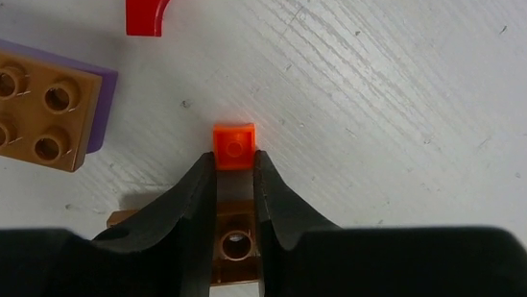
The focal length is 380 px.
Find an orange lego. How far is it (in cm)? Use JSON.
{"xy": [233, 141], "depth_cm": 14.3}
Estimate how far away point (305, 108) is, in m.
0.152
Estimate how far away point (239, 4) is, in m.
0.142
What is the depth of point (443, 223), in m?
0.166
